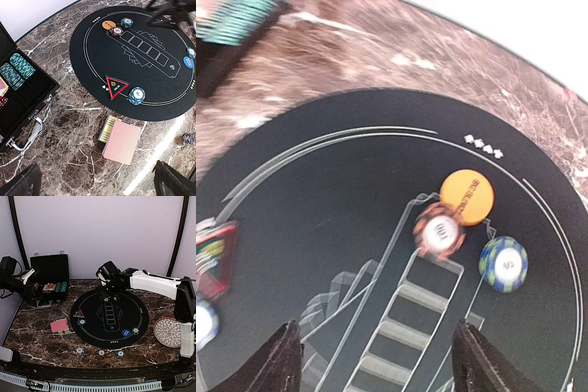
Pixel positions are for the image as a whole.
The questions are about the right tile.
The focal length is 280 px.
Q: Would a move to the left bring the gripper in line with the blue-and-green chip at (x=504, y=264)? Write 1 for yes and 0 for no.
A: 0
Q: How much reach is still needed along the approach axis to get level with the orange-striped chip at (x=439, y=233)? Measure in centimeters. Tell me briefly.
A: Approximately 12.8 cm.
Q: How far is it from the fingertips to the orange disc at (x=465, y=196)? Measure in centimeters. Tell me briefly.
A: 17.6 cm away.
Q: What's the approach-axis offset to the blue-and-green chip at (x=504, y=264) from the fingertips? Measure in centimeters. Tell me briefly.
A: Estimated 10.7 cm.
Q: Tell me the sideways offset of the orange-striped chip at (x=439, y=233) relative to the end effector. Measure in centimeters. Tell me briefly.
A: Roughly 5.1 cm right for the orange-striped chip at (x=439, y=233).
